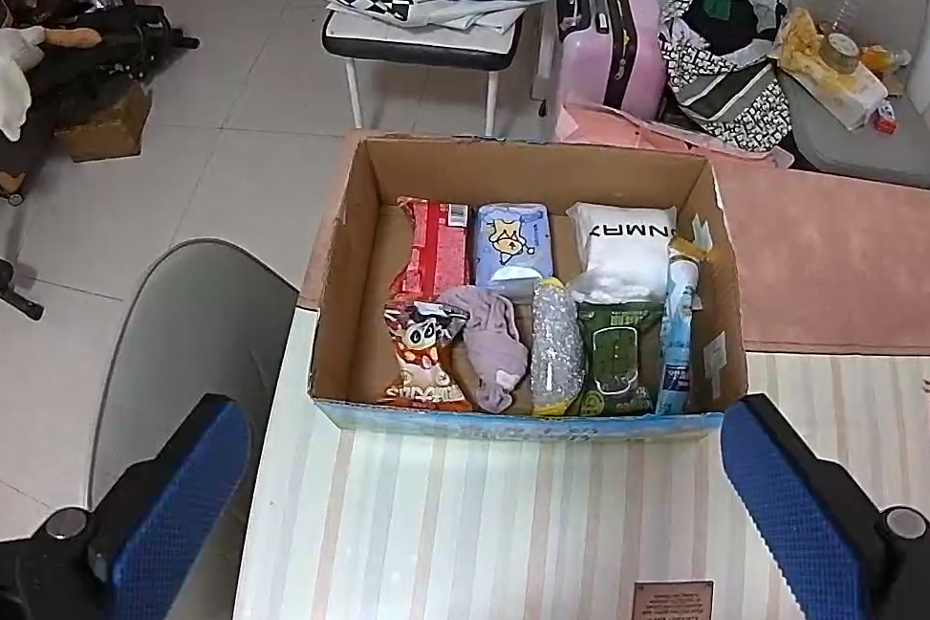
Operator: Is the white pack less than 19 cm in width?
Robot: Yes.
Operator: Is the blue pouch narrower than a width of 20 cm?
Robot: Yes.
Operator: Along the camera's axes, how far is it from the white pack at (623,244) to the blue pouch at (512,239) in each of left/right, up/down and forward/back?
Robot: Left 10.2 cm / up 0.4 cm / forward 4.0 cm.
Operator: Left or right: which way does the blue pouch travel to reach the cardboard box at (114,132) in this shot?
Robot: Left.
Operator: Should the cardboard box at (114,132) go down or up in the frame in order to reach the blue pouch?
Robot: Down.
